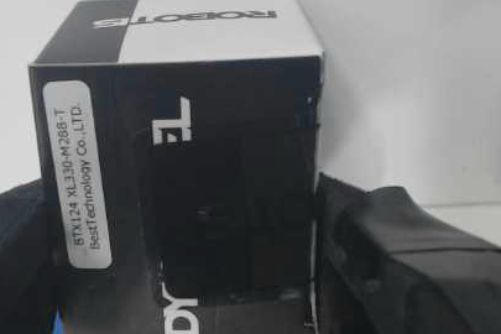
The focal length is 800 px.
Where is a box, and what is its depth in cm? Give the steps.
Location: (176, 104)
Edge pixels: (45, 184), (315, 174)
Size in the image = √((315 - 45)² + (184 - 174)²) = 270 px
Actual size ≈ 4.4 cm
Distance from the camera = focal length · actual size / size in the image = 800 · 4.4 / 270 = 13.0 cm
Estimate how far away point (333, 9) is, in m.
0.178
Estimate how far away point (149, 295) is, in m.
0.141
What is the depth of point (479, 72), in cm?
18.1
